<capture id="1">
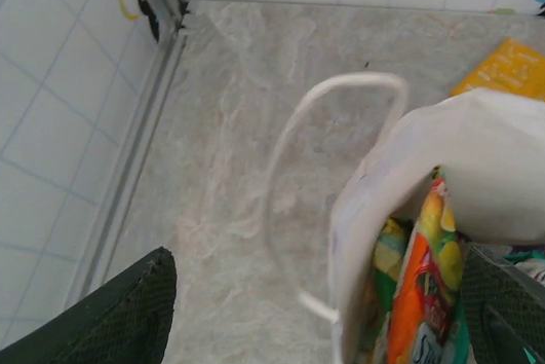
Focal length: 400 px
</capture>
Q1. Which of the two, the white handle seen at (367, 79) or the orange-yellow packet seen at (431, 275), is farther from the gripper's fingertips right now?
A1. white handle

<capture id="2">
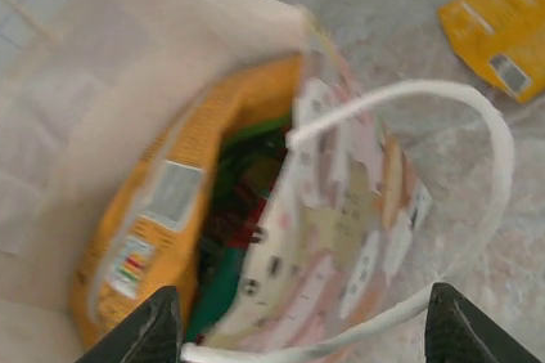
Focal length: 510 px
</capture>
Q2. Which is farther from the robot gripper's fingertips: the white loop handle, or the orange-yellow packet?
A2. orange-yellow packet

